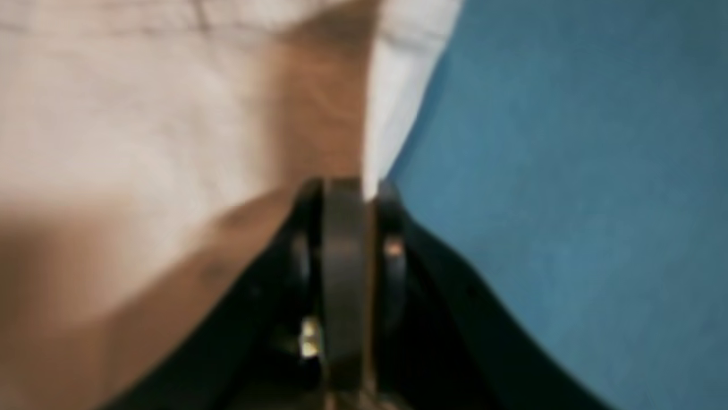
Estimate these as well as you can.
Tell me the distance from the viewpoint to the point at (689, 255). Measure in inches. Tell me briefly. Along the camera's viewing axis, the point at (689, 255) is 4.2 inches out.
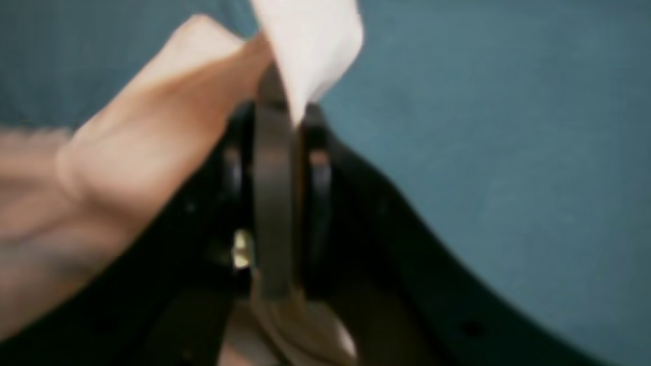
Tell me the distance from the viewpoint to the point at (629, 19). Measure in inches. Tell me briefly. Along the camera's viewing axis, the point at (629, 19) is 8.2 inches out.
